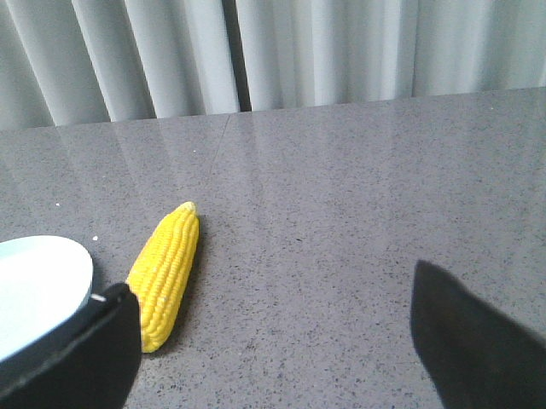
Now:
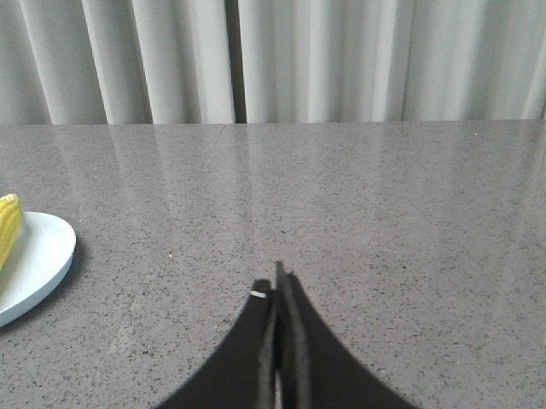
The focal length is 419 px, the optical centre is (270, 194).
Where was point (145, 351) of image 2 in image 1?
[173, 385]
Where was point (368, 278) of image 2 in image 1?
[389, 289]
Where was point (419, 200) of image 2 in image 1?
[436, 193]
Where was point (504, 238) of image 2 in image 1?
[526, 233]
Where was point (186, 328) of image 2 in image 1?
[211, 357]
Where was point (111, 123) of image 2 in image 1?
[114, 120]
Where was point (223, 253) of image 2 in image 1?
[240, 268]
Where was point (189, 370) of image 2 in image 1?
[218, 404]
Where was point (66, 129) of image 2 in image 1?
[69, 130]
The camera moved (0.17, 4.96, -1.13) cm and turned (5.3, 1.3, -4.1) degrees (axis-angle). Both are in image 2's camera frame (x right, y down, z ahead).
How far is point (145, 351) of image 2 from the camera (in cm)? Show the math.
In image 1: (173, 385)
Lens distortion: small
With the camera's turn undone = (173, 385) rotated by (-5.3, -1.3, 4.1) degrees = (142, 427)
Disparity in y = 427 - 351 = 76 px
Pixels from centre = 427 - 194 = 233 px
Depth = (focal length * move down - pixels from centre * move ahead) / disparity = (419 * 4.96 - 233 * (-1.13)) / 76 = (2078.24 - (-263.29)) / 76 = 2341.53 / 76 = 30.8 cm
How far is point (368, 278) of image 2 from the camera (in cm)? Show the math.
In image 1: (389, 289)
Lens distortion: small
With the camera's turn undone = (389, 289) rotated by (-5.3, -1.3, 4.1) degrees = (373, 338)
Disparity in y = 338 - 278 = 60 px
Pixels from centre = 338 - 194 = 144 px
Depth = (focal length * move down - pixels from centre * move ahead) / disparity = (419 * 4.96 - 144 * (-1.13)) / 60 = (2078.24 - (-162.72)) / 60 = 2240.96 / 60 = 37.3 cm
